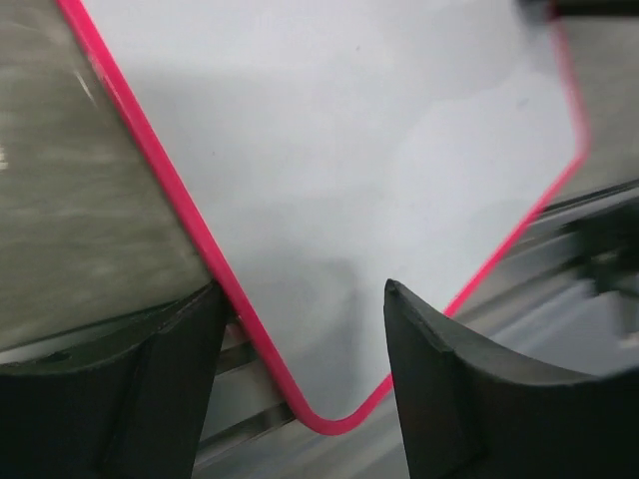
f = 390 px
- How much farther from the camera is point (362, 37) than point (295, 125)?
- 2.7cm
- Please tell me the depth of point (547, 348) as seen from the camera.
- 28.9cm
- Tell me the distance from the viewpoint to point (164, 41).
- 14.1cm
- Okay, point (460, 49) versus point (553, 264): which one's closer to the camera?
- point (460, 49)
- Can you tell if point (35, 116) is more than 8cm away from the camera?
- yes
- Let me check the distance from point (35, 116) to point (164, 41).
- 5.1cm
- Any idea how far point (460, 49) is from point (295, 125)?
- 14.7cm
